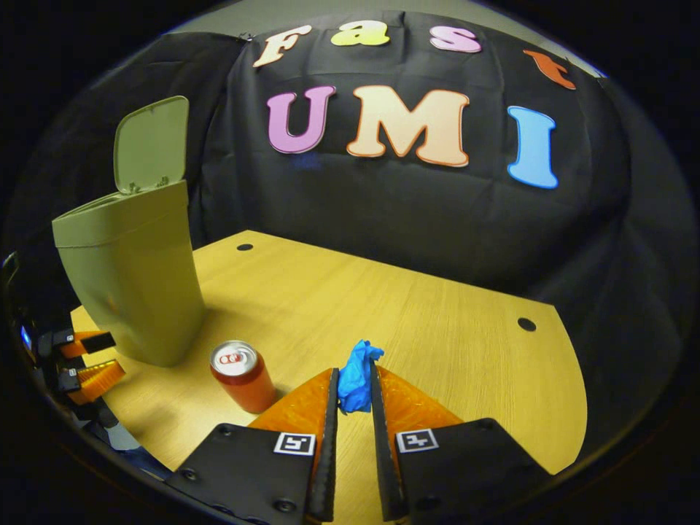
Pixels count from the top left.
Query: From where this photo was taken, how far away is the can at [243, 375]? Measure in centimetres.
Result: Maybe 21.5cm.
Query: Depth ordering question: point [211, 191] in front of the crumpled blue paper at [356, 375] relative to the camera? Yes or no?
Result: No
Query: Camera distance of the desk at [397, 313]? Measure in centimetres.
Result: Close to 49.1cm.
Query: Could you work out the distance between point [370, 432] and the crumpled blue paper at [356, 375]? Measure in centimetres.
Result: About 20.8cm, straight-line.
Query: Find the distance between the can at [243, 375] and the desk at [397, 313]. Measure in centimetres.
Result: Around 35.1cm.
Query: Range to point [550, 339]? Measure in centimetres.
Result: Roughly 40.1cm.
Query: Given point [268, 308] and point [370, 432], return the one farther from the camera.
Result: My answer is point [268, 308].
